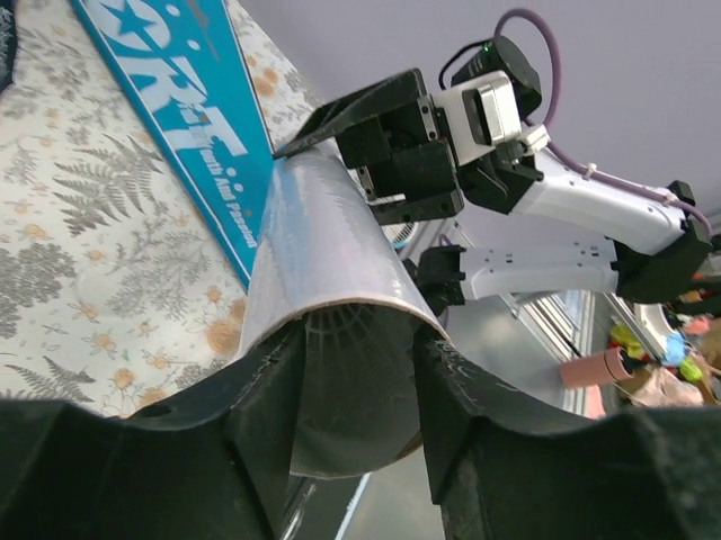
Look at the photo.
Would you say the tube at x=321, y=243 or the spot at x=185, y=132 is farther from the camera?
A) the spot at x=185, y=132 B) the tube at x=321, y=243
A) the spot at x=185, y=132
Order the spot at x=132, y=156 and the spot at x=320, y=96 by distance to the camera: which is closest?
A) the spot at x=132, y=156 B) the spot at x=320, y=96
A) the spot at x=132, y=156
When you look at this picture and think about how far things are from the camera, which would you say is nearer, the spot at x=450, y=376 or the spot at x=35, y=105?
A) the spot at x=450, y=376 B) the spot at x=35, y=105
A) the spot at x=450, y=376
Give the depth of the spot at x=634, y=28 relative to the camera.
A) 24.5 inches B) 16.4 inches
A) 24.5 inches
